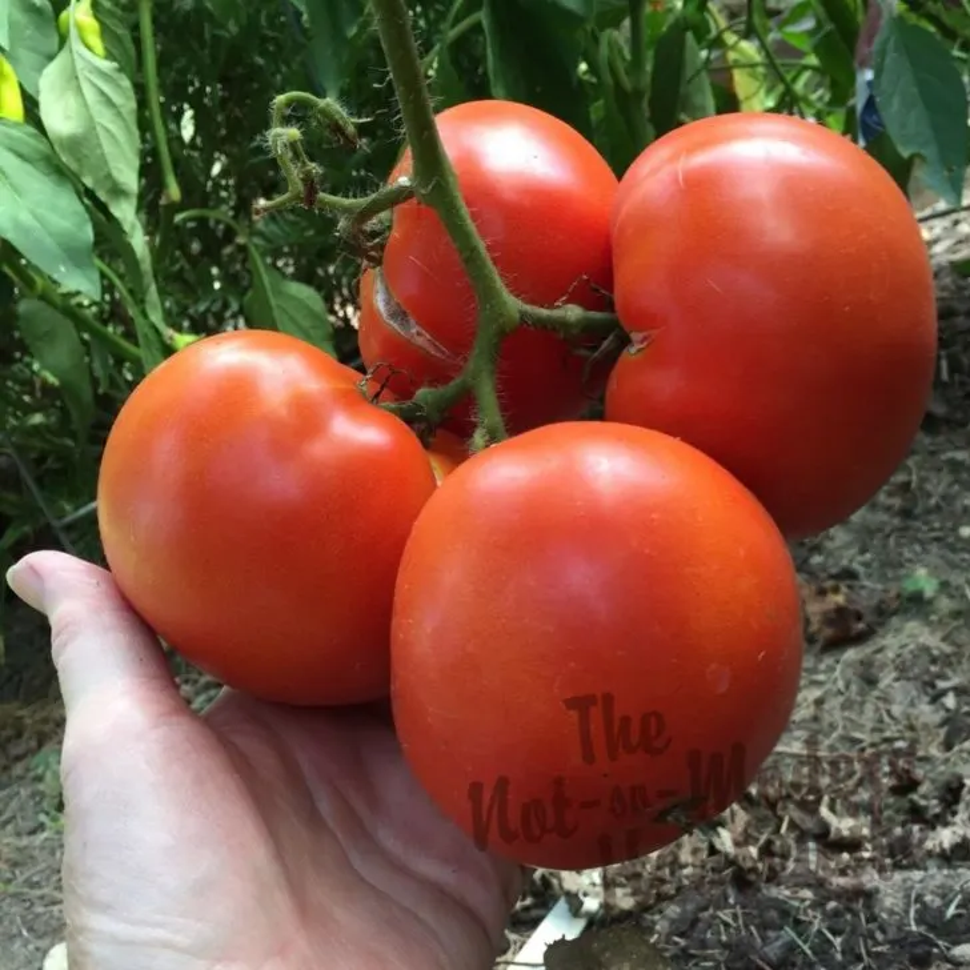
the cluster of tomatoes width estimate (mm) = 175
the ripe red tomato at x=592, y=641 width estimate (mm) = 82
